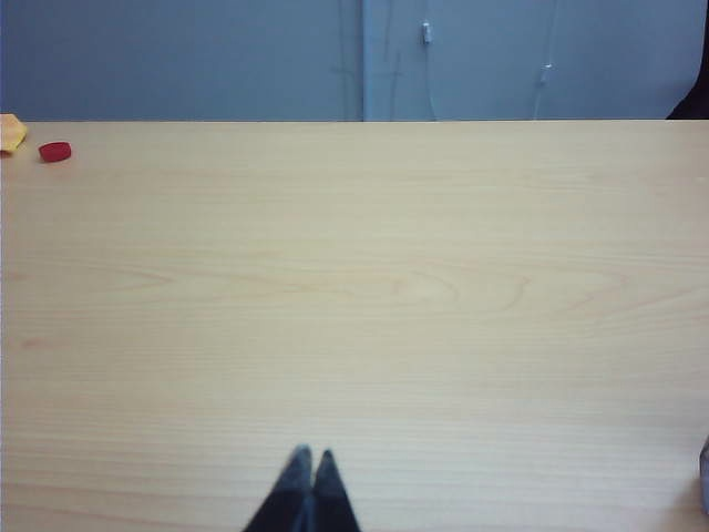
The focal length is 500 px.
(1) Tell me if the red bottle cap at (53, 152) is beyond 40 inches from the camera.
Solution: nope
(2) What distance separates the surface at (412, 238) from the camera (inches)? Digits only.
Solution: 17
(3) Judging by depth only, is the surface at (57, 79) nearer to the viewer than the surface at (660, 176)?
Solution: nope
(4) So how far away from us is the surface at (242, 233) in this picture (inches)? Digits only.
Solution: 17
